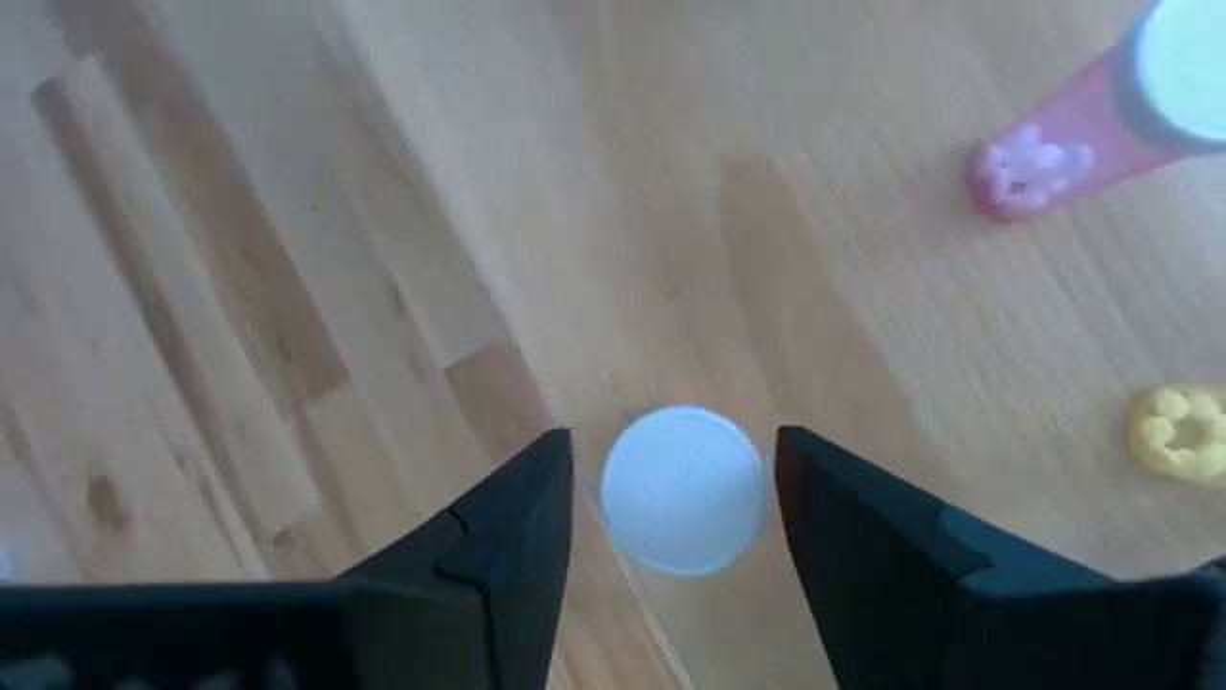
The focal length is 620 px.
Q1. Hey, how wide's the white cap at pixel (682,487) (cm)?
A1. Looks like 2.6 centimetres.

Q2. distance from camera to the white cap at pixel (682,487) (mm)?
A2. Depth: 95 millimetres.

